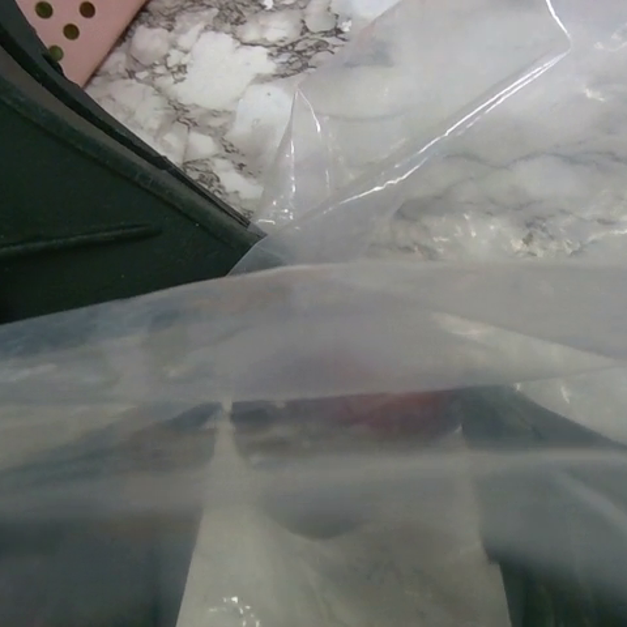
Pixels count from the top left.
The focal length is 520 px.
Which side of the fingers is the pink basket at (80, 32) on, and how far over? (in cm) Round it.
Left: 15 centimetres
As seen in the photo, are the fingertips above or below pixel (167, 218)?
Below
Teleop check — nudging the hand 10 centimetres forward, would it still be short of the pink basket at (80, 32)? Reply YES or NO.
YES
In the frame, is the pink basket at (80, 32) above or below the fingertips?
Above
